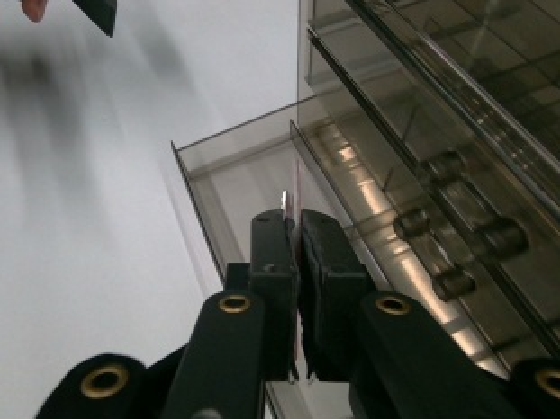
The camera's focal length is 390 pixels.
the spot at 287,398-the spot at 6,250 closer to camera ... the spot at 287,398
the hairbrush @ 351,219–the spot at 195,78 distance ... not in frame
pixel of the open drawer ... 231,177
point-to-point distance the spot at 485,290–the spot at 487,114 ... 6 centimetres
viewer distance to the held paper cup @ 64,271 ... not visible
